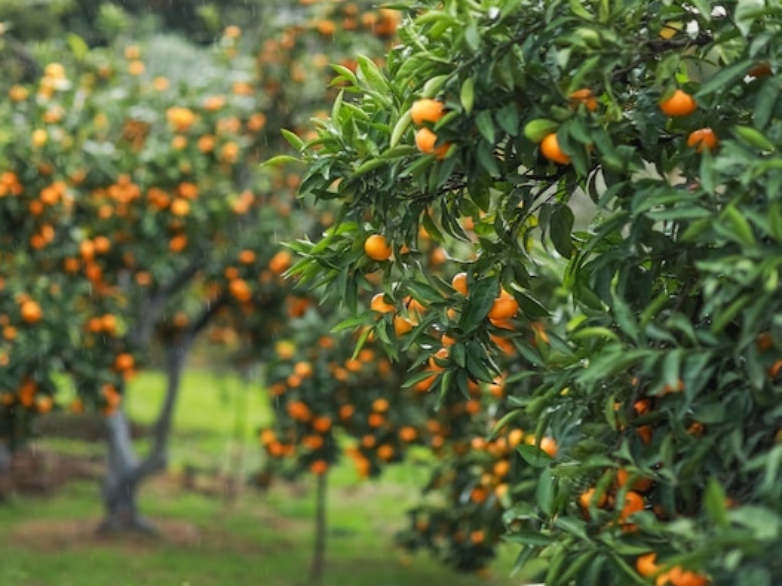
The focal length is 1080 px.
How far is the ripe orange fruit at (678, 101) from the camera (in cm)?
247.1
